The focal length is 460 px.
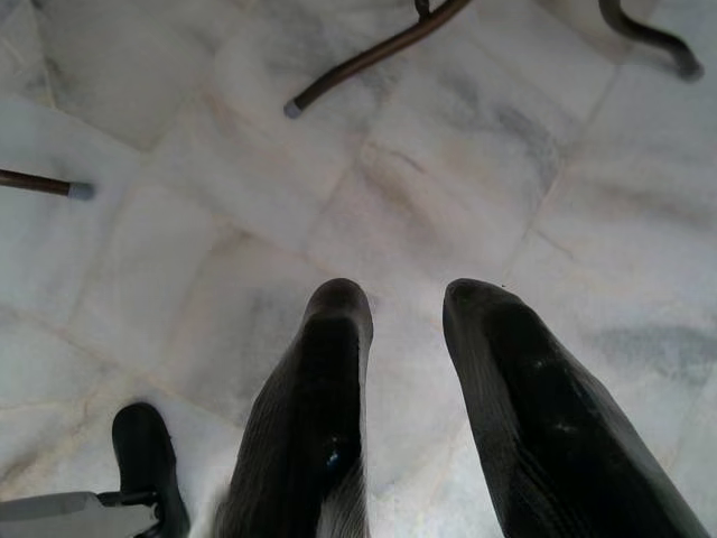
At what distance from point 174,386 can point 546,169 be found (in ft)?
2.165

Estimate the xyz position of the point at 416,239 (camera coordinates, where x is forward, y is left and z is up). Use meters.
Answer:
(0.696, -0.087, 0.041)

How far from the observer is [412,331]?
674mm

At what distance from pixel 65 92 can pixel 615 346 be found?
100.7 cm

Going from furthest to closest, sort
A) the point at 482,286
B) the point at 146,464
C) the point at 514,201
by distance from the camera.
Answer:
the point at 514,201
the point at 146,464
the point at 482,286

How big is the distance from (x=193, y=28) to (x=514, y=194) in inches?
25.29

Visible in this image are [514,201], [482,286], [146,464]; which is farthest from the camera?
[514,201]

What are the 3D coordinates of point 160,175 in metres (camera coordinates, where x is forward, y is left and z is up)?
(0.705, 0.310, 0.141)

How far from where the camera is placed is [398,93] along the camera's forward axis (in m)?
0.739

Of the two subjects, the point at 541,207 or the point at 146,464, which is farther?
the point at 541,207

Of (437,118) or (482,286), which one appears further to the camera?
(437,118)

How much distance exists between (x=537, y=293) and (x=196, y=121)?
2.003 feet

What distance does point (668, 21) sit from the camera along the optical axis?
0.831 m

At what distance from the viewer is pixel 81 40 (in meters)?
0.828

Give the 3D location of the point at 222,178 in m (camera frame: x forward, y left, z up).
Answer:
(0.704, 0.213, 0.136)

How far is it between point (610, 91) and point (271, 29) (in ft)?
1.959

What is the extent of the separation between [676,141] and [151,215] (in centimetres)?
87.1

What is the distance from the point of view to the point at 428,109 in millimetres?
735

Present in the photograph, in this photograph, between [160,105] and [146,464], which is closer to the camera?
[146,464]

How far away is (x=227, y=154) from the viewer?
0.713m

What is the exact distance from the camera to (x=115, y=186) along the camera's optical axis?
0.702m

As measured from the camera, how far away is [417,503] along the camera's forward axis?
63.7cm

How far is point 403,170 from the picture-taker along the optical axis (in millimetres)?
712
